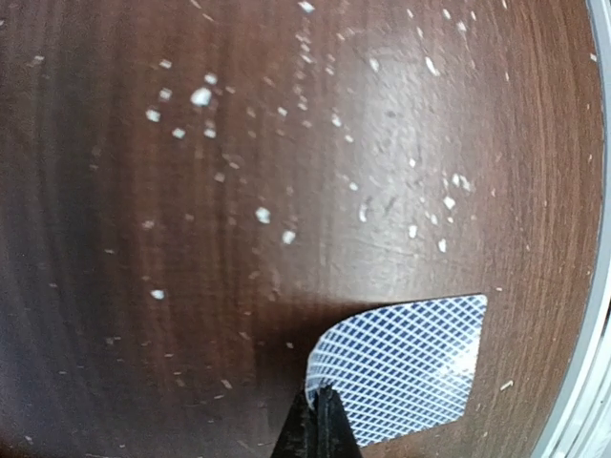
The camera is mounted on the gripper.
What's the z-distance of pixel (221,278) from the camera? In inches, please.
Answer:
3.7 inches
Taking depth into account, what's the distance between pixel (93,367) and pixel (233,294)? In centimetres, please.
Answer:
6.3 centimetres
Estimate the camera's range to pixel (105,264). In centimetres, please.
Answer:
8.7 centimetres
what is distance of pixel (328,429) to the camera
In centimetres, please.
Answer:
6.8 centimetres
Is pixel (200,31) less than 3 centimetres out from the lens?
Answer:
nope
